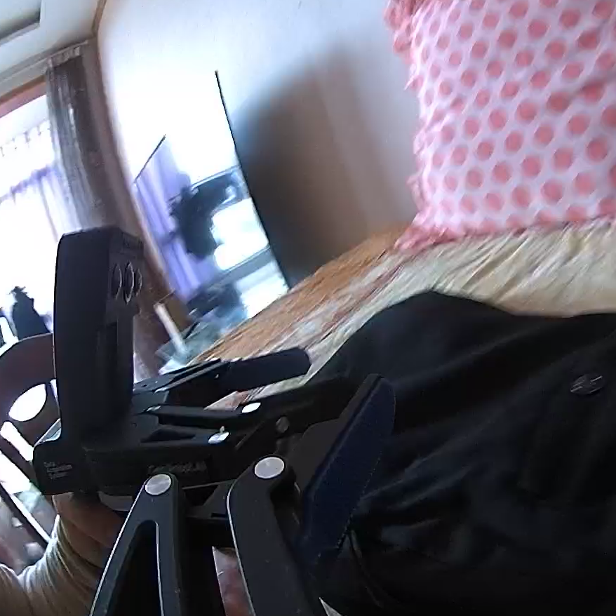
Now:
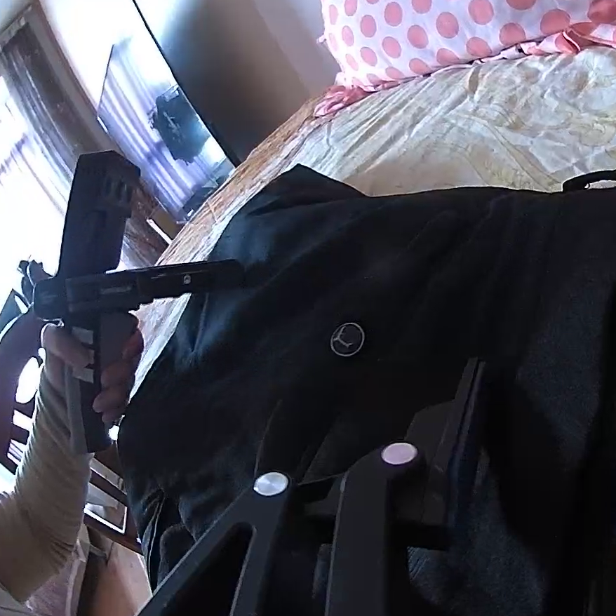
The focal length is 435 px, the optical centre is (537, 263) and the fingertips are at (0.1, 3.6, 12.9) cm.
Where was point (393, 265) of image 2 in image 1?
[603, 346]
